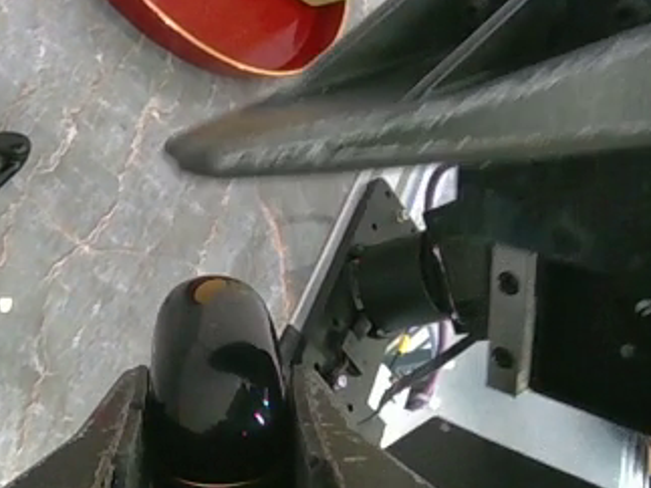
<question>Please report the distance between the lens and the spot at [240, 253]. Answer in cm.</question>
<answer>48.4</answer>
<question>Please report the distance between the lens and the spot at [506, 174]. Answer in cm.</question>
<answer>17.4</answer>
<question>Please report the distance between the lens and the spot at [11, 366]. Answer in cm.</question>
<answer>33.7</answer>
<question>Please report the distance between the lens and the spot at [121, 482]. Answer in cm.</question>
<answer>9.2</answer>
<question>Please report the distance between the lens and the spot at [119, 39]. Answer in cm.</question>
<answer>44.5</answer>
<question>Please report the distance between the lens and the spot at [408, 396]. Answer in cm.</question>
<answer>59.2</answer>
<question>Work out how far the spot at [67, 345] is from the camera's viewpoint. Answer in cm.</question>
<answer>36.4</answer>
